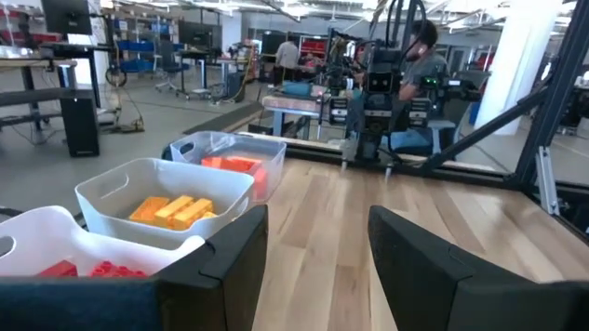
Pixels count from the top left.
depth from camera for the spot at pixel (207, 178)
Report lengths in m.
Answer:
That's 0.458 meters.
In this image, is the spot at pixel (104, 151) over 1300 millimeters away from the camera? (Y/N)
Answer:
Y
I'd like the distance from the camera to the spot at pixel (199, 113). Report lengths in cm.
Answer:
451.7 centimeters, roughly.
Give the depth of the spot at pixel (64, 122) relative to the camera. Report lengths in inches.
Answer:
106.6 inches from the camera.
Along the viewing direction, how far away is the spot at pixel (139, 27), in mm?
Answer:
4218 millimeters or so.
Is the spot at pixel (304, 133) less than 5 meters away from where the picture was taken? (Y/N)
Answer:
Y
